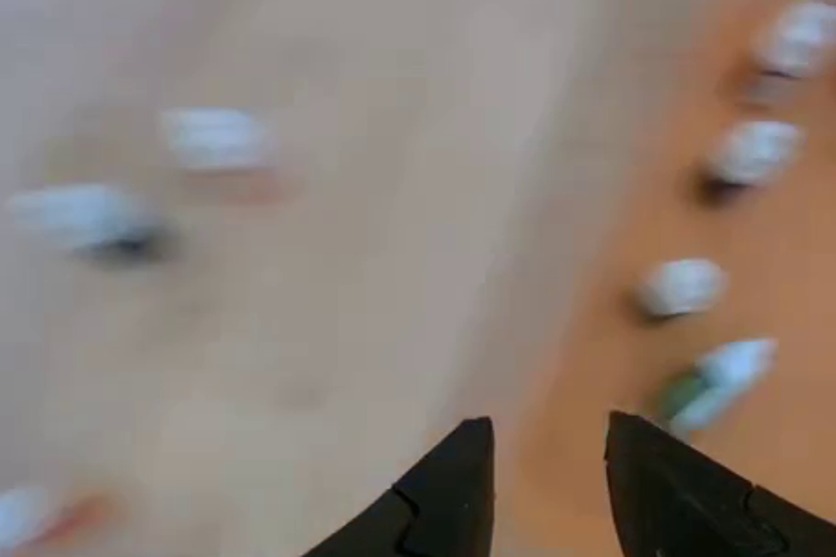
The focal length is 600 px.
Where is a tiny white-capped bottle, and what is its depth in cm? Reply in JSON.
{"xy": [708, 386], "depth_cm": 21.5}
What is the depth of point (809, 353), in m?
0.237
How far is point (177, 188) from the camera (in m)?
0.240
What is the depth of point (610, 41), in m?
0.256
